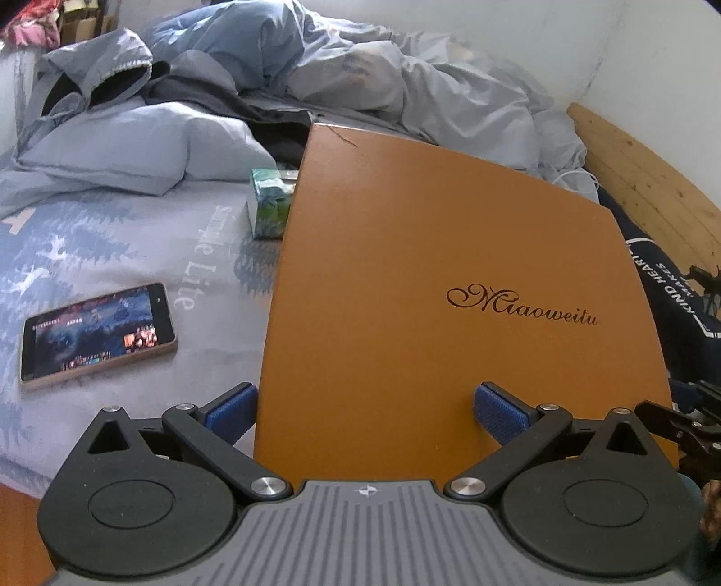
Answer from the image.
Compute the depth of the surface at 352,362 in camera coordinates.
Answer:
Around 5.0 in
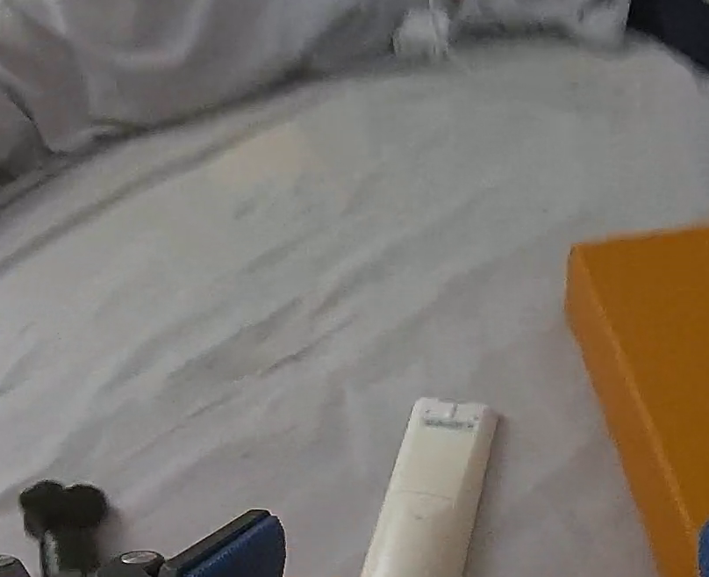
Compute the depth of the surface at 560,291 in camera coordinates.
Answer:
Around 13.5 in
